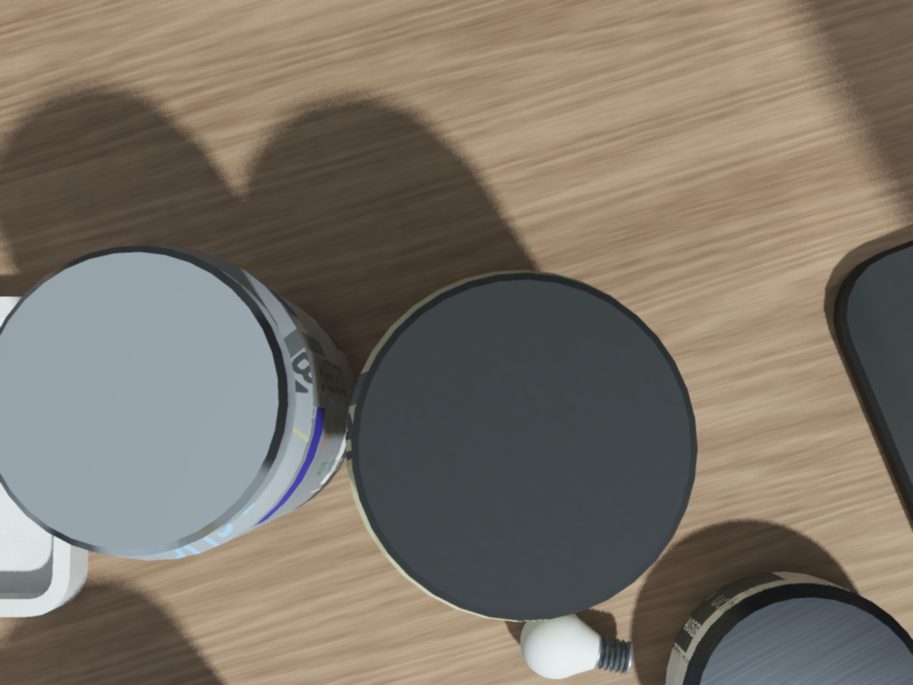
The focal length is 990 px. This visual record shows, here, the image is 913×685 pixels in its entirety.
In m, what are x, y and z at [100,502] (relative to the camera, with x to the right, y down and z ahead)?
(-0.086, 0.038, 0.239)

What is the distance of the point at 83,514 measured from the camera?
0.238 meters

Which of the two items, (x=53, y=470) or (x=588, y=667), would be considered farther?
(x=588, y=667)

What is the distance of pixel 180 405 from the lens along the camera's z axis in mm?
240

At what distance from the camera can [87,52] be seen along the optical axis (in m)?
0.383

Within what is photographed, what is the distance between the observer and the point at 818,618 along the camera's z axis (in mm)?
327

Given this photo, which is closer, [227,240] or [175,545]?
[175,545]

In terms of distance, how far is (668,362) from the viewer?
0.769 ft

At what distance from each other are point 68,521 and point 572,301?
0.132 metres

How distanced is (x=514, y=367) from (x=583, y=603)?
0.186 ft

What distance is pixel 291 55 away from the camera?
0.381m

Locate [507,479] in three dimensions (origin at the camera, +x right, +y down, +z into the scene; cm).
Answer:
(1.2, 3.2, 23.2)

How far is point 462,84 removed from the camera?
0.380m

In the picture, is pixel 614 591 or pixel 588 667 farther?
pixel 588 667

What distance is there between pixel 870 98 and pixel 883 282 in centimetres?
7.3

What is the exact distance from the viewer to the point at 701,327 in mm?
371

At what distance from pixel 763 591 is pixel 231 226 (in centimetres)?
23.1
